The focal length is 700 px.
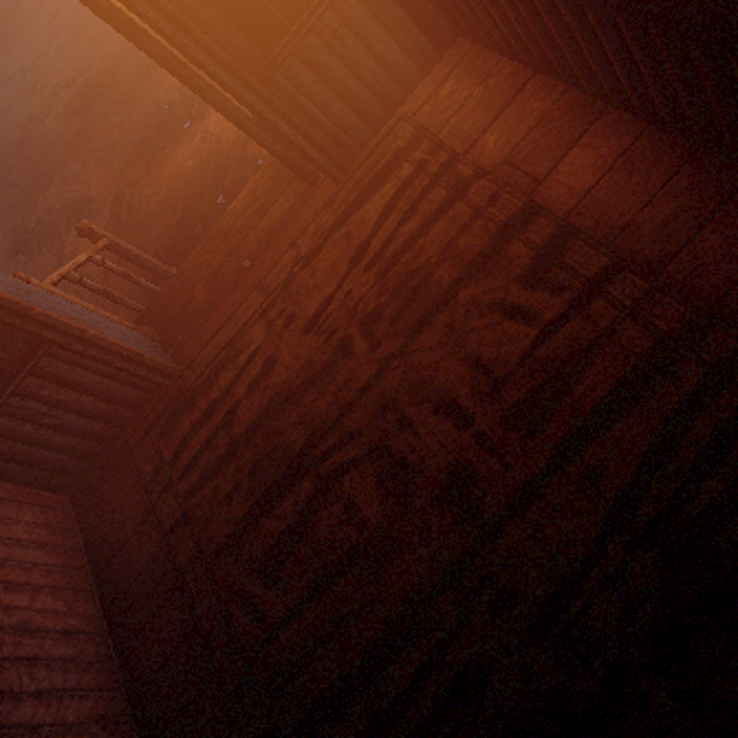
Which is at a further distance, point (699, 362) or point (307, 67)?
point (307, 67)

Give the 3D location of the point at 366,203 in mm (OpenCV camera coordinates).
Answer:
(-17, -943, 3882)

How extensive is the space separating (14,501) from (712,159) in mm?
4061

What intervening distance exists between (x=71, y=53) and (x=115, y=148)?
10.4ft

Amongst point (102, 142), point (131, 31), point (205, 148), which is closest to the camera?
point (131, 31)

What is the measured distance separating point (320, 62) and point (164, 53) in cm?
82

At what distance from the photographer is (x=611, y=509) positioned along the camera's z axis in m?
2.70

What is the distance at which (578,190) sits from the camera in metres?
3.19

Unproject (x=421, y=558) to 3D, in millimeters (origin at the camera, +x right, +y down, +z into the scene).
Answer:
(204, 746, 3059)

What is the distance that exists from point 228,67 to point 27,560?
9.34ft

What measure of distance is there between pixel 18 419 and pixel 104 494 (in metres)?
0.73

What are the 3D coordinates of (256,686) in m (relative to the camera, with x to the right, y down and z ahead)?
(-0.51, 1.36, 3.34)

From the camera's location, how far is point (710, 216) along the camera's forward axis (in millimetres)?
2832

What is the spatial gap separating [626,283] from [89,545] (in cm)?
337

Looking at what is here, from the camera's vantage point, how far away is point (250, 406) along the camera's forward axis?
391 cm

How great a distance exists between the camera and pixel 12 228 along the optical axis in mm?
8715

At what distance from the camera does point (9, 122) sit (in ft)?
33.3

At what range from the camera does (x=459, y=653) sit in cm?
286

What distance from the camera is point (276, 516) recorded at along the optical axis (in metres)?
3.56

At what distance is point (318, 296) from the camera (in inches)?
153

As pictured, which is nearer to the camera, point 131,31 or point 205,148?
point 131,31

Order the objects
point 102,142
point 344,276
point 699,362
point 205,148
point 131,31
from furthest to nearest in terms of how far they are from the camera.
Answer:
point 102,142
point 205,148
point 344,276
point 131,31
point 699,362

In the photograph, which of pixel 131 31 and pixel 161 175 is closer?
pixel 131 31
